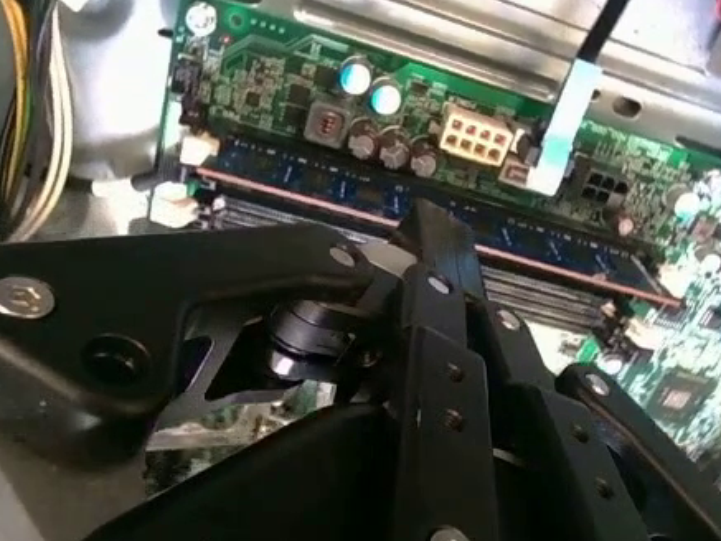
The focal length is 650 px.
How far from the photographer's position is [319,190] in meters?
0.172

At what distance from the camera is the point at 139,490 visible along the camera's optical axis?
0.228 ft

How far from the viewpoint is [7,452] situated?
0.067 m

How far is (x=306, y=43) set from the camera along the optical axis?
0.577 ft

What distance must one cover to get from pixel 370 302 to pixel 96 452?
54 millimetres

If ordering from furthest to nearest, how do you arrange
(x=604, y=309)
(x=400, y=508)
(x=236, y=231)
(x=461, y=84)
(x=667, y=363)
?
(x=667, y=363), (x=604, y=309), (x=461, y=84), (x=236, y=231), (x=400, y=508)

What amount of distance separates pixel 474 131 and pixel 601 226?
0.184 ft

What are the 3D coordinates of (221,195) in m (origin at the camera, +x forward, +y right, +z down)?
(0.188, -0.039, -0.021)

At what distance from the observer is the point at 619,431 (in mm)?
104

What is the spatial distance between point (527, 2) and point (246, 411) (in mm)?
162

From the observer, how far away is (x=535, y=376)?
0.352 ft

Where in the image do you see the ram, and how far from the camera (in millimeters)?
(292, 178), 171 millimeters

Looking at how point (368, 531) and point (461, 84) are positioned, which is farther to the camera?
point (461, 84)

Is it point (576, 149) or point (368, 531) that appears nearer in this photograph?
point (368, 531)

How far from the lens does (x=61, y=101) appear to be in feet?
0.622

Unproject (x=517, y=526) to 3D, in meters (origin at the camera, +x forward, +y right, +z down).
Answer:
(0.079, 0.019, 0.031)

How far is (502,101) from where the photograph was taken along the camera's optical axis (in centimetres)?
18.3

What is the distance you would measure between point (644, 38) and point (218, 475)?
18.0 centimetres
